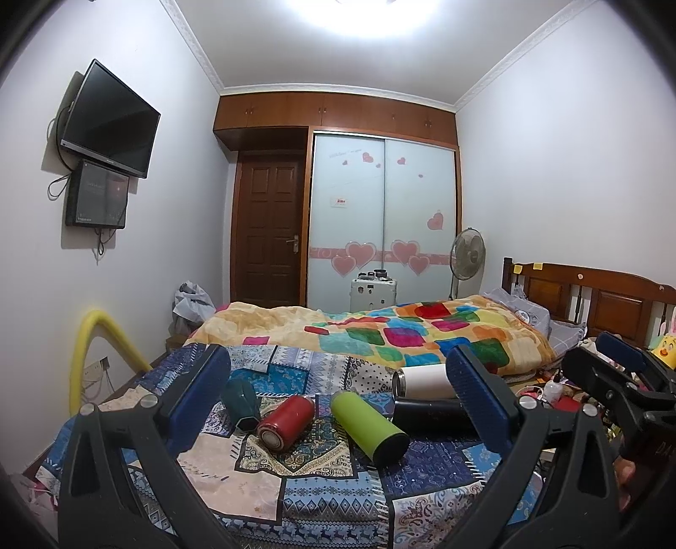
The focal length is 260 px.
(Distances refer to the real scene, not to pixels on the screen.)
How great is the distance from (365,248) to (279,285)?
3.784 feet

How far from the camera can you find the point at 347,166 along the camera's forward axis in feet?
7.62

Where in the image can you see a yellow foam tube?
(84, 340)

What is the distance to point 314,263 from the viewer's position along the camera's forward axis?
7.852ft

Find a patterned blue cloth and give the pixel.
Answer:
(321,498)

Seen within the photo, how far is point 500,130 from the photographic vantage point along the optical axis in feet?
5.26

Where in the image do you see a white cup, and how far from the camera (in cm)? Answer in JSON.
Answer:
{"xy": [423, 380], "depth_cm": 47.4}

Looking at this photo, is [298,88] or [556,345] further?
[298,88]

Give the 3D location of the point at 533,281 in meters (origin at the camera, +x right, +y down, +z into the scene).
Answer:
(1.276, 0.057, 1.353)

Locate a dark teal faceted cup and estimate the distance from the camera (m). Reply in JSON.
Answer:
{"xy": [241, 401], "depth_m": 0.394}

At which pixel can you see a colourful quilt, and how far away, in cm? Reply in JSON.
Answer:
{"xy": [402, 334], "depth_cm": 102.1}

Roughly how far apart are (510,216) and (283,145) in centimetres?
243.6

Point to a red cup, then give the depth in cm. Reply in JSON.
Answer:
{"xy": [287, 422], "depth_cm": 35.3}

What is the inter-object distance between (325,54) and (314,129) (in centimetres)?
76.8

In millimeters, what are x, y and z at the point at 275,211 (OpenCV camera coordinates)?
(-731, -709, 2902)

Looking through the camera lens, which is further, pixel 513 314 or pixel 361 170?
pixel 361 170

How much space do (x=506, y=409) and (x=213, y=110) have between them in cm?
292.1

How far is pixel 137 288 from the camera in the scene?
1249 mm

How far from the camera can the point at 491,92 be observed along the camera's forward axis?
1581 millimetres

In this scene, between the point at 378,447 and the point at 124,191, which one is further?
the point at 124,191

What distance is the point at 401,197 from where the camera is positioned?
7.774 feet

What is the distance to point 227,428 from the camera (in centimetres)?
37.2

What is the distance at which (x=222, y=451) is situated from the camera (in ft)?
1.01
